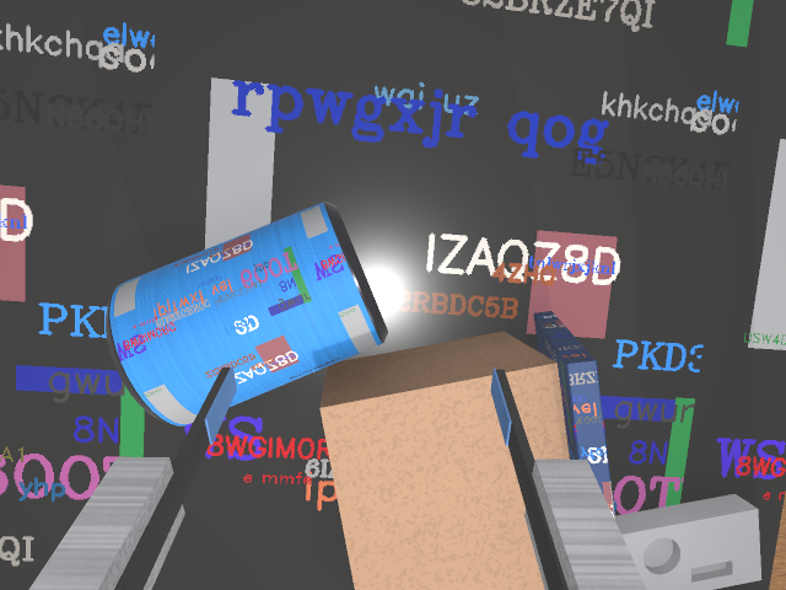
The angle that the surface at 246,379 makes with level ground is 39°.
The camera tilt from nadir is 8°.
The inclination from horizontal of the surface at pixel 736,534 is 0°.
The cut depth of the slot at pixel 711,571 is 5 millimetres.
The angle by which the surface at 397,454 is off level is 0°.
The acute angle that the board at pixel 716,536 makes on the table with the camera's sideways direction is 8°.
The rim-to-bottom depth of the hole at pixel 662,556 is 7 millimetres.
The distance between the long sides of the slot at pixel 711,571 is 9 millimetres.
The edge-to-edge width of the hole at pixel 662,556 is 23 millimetres.
